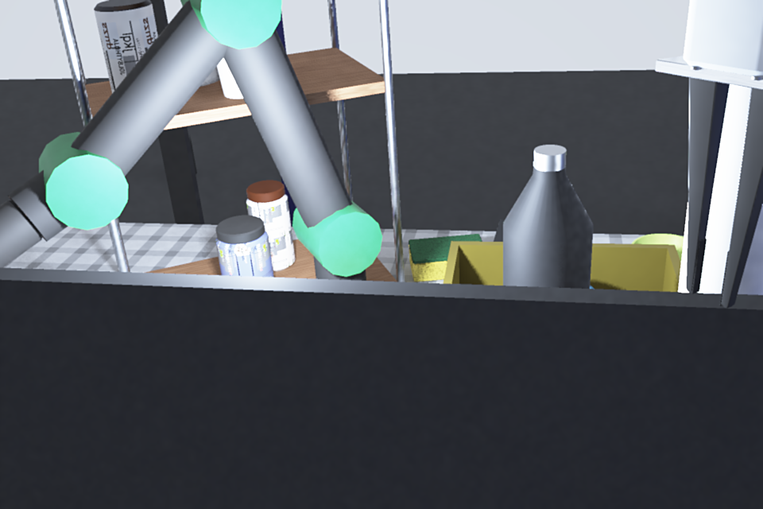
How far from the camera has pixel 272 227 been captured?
1188 millimetres

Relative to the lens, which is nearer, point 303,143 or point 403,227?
point 303,143

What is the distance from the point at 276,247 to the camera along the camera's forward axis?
1.204 metres

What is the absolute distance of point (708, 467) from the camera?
2.006 feet

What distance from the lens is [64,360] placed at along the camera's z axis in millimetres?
685

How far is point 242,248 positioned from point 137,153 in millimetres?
253

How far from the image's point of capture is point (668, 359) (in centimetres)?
57.5

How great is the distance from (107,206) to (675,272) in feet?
2.244

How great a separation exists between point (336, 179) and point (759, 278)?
0.465 m

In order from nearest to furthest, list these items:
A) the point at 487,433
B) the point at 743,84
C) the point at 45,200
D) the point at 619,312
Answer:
the point at 743,84, the point at 619,312, the point at 487,433, the point at 45,200

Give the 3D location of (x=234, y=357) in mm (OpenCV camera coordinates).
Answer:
(-117, 82, 649)

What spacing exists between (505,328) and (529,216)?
0.217m

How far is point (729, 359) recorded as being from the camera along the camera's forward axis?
0.566m

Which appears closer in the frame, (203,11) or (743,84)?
(743,84)

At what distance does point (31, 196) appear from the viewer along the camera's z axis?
0.841m

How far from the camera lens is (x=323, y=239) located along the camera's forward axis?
0.945m

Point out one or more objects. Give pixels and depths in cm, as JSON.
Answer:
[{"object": "jar", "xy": [275, 218], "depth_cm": 118.4}]

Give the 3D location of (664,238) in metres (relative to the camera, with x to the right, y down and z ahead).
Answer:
(0.421, -0.023, 1.214)
